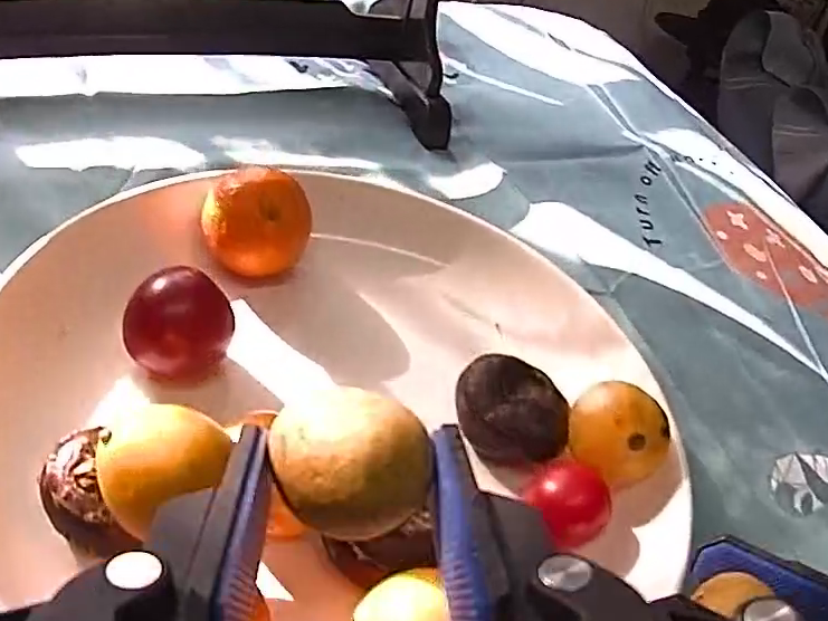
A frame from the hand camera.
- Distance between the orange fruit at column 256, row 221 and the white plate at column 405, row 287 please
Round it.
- My estimate is 3 inches.
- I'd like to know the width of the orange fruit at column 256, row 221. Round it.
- Roughly 2 inches.
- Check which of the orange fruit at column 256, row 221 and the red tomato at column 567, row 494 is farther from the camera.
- The orange fruit sits farther back.
